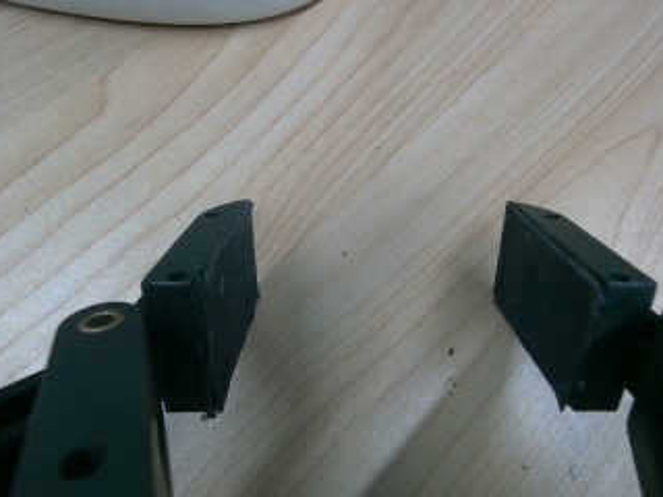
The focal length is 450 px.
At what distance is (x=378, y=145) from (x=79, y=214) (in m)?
0.080

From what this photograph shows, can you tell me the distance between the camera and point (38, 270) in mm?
110

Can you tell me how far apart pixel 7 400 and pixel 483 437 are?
3.29 inches

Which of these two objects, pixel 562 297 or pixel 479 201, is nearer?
pixel 562 297

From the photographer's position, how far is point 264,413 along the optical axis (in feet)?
0.311

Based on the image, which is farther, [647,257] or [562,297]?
[647,257]

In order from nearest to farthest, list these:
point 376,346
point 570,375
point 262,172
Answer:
point 570,375 < point 376,346 < point 262,172

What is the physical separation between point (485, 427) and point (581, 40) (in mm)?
127

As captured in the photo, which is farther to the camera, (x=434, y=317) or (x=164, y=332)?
(x=434, y=317)

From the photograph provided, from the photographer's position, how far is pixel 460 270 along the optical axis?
0.108 metres

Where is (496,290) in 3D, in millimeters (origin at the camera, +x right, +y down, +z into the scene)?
(39, 10, 104)

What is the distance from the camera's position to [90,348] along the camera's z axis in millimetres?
62

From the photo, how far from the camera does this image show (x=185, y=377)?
0.072 m

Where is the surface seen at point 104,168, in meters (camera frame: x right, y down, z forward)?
(-0.061, -0.022, 0.123)

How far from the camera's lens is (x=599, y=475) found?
8.8 centimetres

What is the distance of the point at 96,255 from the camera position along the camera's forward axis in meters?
0.111

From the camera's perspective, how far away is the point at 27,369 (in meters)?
0.100

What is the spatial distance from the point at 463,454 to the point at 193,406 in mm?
55

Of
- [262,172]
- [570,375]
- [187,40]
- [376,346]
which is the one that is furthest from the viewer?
[187,40]

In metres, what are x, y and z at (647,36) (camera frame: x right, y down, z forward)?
(0.104, -0.070, 0.143)

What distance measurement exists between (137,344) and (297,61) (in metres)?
0.106

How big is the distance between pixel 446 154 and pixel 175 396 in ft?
0.298

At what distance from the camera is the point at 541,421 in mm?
93
